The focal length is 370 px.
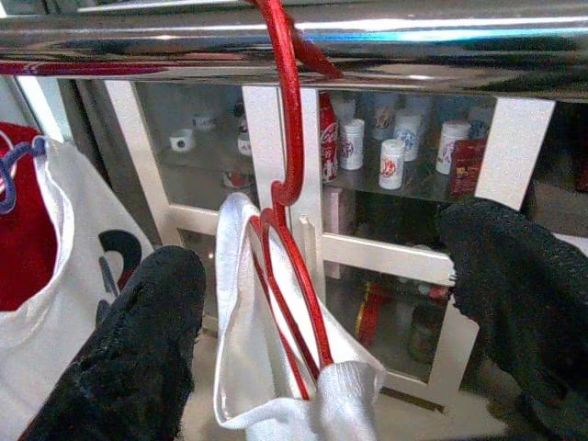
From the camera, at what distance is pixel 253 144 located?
26.72 inches

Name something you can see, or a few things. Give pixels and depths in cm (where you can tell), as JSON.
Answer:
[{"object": "red hanger", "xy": [292, 255]}, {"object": "bottles", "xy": [396, 152], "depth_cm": 66.8}]

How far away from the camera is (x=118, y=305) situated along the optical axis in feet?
0.240

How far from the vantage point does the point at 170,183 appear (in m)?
0.855

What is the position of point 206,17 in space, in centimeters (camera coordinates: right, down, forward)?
(-2.9, -6.4, 12.1)

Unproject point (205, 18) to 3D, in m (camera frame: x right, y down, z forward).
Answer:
(-0.029, -0.064, 0.121)

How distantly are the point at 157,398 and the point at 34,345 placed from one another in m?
0.273

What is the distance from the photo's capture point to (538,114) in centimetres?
44.9

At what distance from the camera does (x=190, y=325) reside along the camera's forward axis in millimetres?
82

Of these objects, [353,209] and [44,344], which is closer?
[44,344]

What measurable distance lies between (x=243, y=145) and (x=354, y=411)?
64.7cm

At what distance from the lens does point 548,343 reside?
2.58 inches

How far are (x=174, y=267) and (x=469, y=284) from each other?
7.2 centimetres

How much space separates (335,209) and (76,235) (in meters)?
0.474

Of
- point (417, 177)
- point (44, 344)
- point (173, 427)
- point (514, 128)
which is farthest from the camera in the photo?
point (417, 177)

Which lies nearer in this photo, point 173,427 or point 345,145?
point 173,427

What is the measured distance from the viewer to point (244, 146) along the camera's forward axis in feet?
2.393

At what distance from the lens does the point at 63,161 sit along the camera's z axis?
34.2 cm
